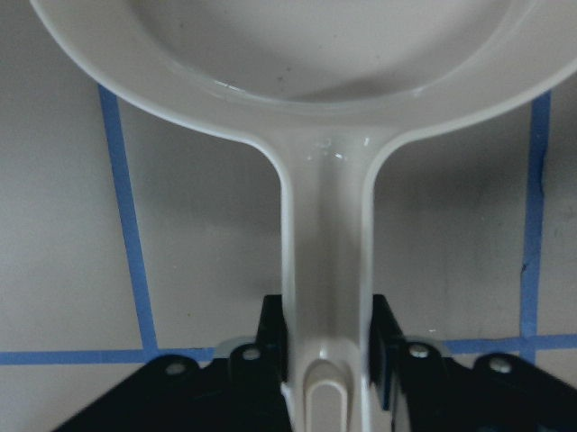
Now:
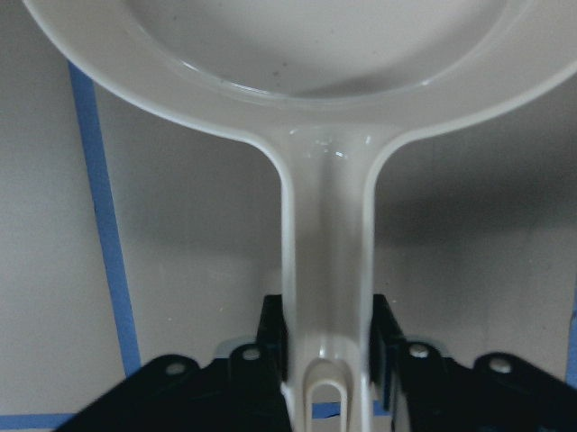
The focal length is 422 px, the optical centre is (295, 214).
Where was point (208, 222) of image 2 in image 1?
[208, 188]
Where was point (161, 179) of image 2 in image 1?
[169, 152]
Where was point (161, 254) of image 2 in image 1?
[169, 216]
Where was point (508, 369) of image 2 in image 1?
on the gripper
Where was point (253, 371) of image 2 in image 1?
on the gripper
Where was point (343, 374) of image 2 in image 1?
moved
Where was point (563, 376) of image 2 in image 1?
[517, 323]
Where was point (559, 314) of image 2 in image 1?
[510, 267]
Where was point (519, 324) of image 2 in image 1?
[476, 276]
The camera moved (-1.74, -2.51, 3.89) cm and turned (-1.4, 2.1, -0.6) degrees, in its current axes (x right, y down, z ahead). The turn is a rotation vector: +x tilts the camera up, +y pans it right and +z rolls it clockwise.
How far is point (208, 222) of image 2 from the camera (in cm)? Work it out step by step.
In image 1: (208, 188)
Lens distortion: small
With the camera's turn undone = (208, 188) rotated by (1.4, -2.1, 0.6) degrees = (192, 176)
Disparity in y = 176 - 222 = -46 px
Pixels from centre = 176 - 214 = -38 px
Depth = (focal length * move down - pixels from centre * move ahead) / disparity = (422 * (-2.51) - (-38) * 3.89) / (-46) = (-1059.22 - (-147.82)) / (-46) = -911.4 / (-46) = 19.8 cm
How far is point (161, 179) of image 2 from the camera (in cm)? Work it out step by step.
In image 1: (169, 152)
Lens distortion: small
With the camera's turn undone = (169, 152) rotated by (1.4, -2.1, 0.6) degrees = (152, 139)
Disparity in y = 139 - 179 = -40 px
Pixels from centre = 139 - 214 = -75 px
Depth = (focal length * move down - pixels from centre * move ahead) / disparity = (422 * (-2.51) - (-75) * 3.89) / (-40) = (-1059.22 - (-291.75)) / (-40) = -767.47 / (-40) = 19.2 cm
